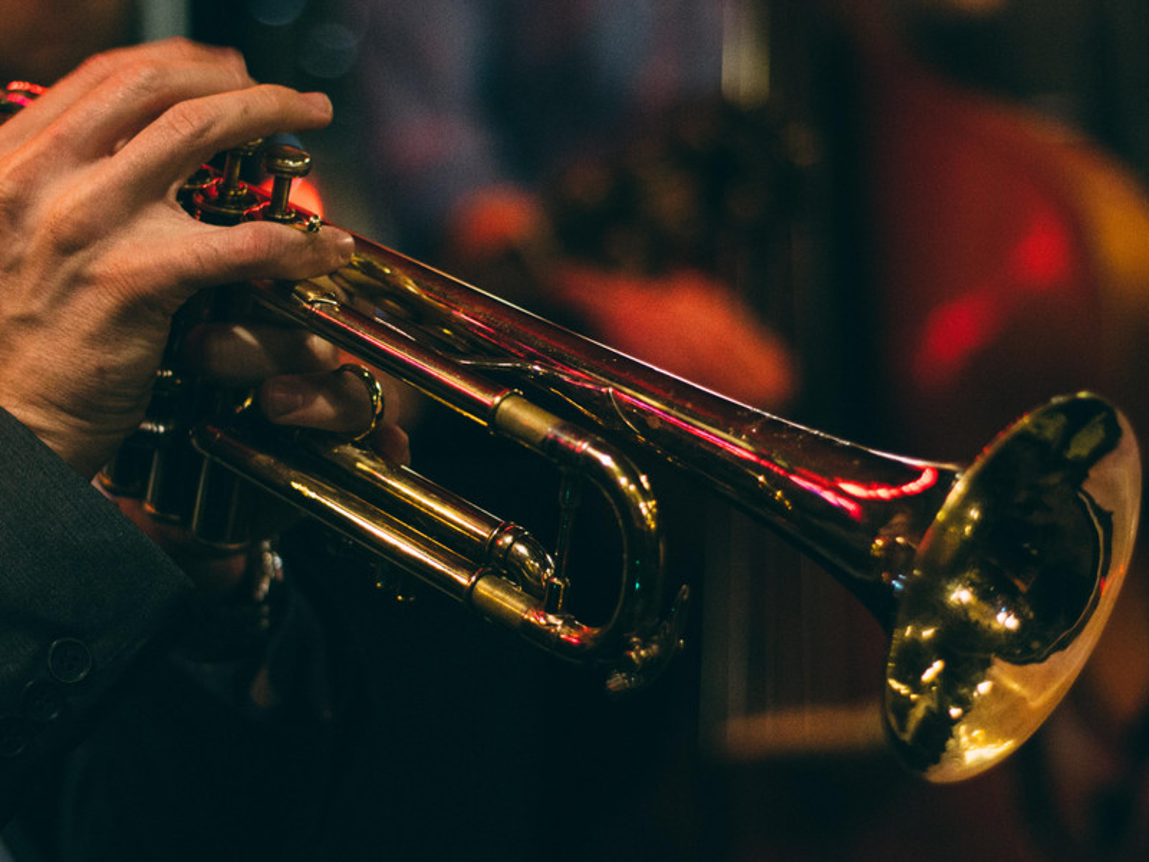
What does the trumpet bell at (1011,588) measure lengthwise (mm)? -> 122 millimeters
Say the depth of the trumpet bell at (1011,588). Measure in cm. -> 37.6 centimeters
